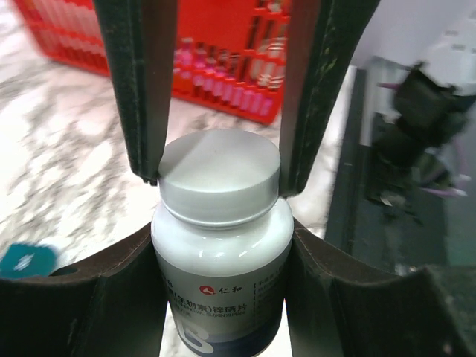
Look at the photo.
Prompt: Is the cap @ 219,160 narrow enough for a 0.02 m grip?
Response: No

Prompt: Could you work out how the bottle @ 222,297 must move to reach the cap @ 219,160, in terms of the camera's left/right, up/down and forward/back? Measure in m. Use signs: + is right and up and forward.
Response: [+0.000, +0.043, -0.005]

